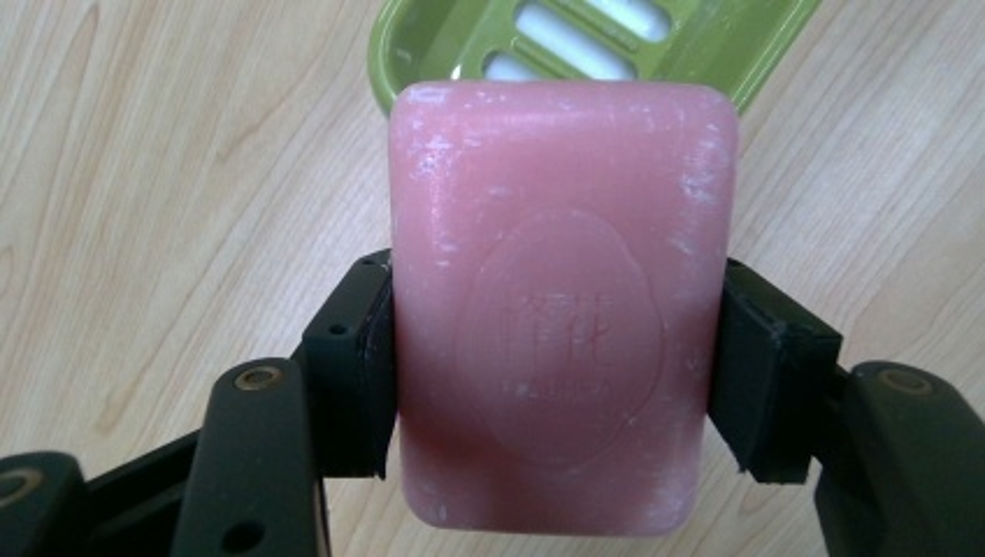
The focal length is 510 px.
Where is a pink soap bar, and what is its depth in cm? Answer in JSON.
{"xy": [563, 179], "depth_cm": 6.9}
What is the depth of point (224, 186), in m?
0.173
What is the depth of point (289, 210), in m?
0.174
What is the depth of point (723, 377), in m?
0.078
